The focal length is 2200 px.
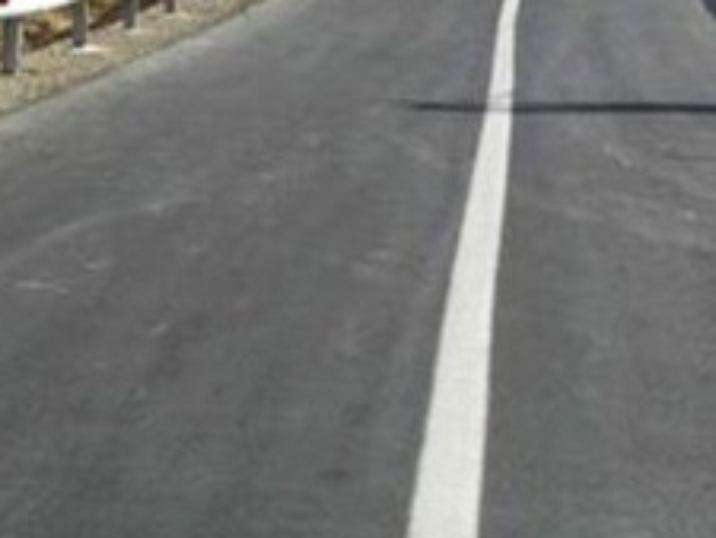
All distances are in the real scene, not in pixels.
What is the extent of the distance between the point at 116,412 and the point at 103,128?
7.31 m

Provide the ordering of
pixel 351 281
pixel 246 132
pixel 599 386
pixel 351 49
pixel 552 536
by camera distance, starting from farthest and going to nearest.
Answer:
1. pixel 351 49
2. pixel 246 132
3. pixel 351 281
4. pixel 599 386
5. pixel 552 536

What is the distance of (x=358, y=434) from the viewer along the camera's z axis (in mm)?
6706

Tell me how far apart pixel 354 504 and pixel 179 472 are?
0.61m

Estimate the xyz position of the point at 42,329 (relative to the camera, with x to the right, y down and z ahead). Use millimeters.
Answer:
(-1161, 222, 8199)

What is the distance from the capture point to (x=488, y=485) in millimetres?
6176

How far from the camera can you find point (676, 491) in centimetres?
617

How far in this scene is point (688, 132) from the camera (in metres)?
14.4

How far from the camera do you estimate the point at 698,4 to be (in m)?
27.2

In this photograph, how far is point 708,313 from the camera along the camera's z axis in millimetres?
8548

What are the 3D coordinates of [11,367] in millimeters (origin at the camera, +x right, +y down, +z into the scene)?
(-1185, 337, 7608)

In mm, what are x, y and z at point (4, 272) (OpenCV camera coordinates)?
(-1474, 12, 9287)

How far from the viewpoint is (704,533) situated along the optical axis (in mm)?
5794

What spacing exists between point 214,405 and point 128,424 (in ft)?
1.12

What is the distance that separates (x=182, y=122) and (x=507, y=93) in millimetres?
2951

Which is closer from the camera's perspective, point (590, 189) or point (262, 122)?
point (590, 189)

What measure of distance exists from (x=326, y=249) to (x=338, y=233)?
41cm

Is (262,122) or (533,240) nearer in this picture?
(533,240)

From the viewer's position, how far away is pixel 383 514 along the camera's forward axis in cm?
591

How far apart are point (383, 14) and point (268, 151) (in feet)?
36.6

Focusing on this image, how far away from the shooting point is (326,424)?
6824 millimetres

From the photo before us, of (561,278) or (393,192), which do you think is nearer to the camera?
(561,278)

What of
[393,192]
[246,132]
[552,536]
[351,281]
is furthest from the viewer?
[246,132]
